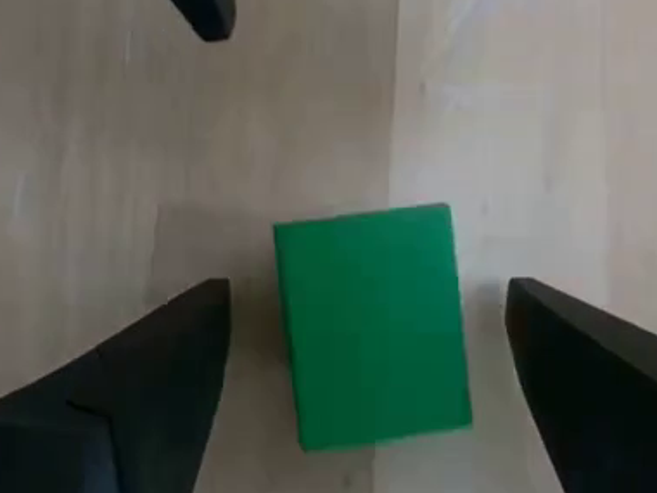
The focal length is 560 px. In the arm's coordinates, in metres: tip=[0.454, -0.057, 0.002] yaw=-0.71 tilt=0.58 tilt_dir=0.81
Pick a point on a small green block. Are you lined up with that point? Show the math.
Small green block: at (377, 320)
Where the gripper would land: (361, 300)
Gap right in the image ~ 0.000 m
Gap up in the image ~ -0.005 m
Image right, in the arm's axes = (cos(yaw), sin(yaw)) = (cos(-0.71), sin(-0.71)) = (0.758, -0.652)
Image up, in the arm's axes = (-sin(yaw), cos(yaw)) = (0.652, 0.758)
Move = gap right * image right + gap up * image up = 0.000 * (0.758, -0.652) + (-0.005) * (0.652, 0.758) = (-0.003, -0.004) m
Target = tip + move = (0.454, -0.057) + (-0.003, -0.004) = (0.451, -0.061) m
Length of the move = sqrt((-0.003)**2 + (-0.004)**2) = 0.005 m
Lined up (within 0.02 m)? 0.005 < 0.02, so yes
